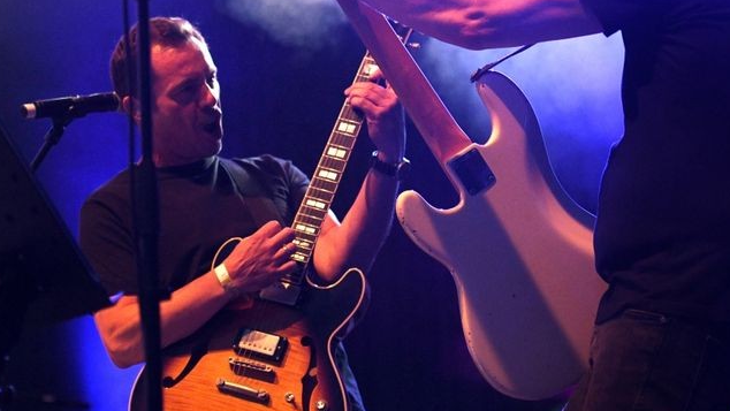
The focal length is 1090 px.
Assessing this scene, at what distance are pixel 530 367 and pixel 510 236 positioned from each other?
15.0 inches

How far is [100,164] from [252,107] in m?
1.05

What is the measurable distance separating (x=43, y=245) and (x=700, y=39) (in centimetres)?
162

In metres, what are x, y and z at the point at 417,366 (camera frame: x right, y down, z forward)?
(0.28, 0.84, 5.72)

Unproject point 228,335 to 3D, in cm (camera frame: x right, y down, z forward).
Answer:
(-40, 39, 335)

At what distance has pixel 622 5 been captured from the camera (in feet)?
7.88

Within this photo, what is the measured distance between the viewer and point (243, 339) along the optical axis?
333cm

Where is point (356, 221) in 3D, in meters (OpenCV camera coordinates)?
(-0.03, 0.05, 3.51)

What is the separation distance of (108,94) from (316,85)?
2.53 meters

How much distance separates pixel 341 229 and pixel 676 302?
1.51 meters

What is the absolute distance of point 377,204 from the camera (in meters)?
3.47

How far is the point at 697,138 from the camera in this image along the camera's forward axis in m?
2.34

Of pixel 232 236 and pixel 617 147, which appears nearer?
pixel 617 147

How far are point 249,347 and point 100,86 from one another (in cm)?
359

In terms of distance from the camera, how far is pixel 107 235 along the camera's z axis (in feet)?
11.4

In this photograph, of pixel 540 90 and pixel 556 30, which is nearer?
pixel 556 30

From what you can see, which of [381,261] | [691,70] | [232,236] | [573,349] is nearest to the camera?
[691,70]

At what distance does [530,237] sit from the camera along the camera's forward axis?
3093 millimetres

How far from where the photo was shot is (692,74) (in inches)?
93.8

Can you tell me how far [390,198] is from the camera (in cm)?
348

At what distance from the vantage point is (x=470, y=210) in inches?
124

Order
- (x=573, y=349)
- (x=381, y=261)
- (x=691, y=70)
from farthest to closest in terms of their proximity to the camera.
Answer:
1. (x=381, y=261)
2. (x=573, y=349)
3. (x=691, y=70)

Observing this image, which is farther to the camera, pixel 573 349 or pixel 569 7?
pixel 573 349
